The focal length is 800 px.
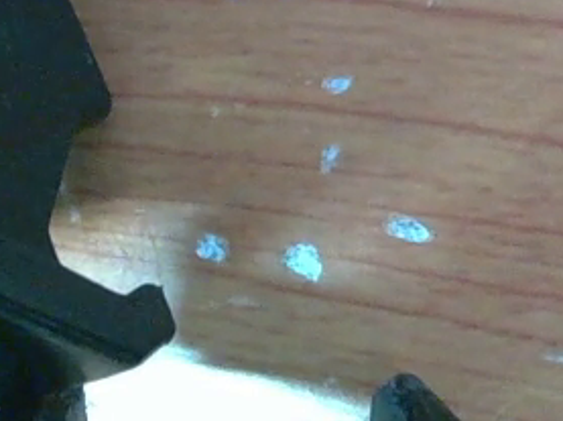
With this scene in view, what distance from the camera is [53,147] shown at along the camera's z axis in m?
0.085

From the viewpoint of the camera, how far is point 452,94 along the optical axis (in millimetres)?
88

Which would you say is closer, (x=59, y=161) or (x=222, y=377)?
(x=59, y=161)

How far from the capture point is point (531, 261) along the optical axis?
9.0cm

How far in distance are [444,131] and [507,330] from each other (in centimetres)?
2.4

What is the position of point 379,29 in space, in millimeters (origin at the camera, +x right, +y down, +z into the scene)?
(11, -20, 89)

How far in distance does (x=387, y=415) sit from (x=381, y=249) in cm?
1.8

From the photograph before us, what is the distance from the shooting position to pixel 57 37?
0.302ft

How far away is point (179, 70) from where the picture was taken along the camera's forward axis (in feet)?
0.320

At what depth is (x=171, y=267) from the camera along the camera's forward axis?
0.105 m

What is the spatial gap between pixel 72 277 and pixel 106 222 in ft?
0.102

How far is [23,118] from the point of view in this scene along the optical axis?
0.081 meters

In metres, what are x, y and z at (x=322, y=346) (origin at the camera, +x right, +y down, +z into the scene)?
(0.005, 0.017, 0.101)

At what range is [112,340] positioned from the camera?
0.079 meters

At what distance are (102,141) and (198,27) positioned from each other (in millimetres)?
20

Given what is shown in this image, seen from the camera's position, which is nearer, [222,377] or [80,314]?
[80,314]

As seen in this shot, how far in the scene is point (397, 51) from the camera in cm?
8.9

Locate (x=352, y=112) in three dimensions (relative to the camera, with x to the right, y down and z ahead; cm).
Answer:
(0.8, -1.1, 9.2)

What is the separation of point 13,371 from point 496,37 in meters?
0.061
